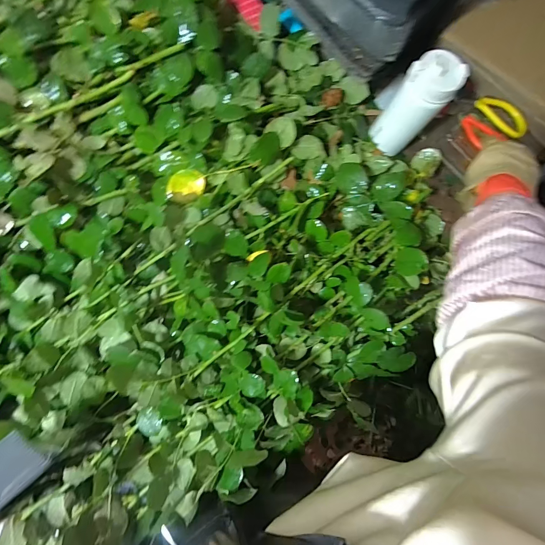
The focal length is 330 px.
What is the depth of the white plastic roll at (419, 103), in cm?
54.2
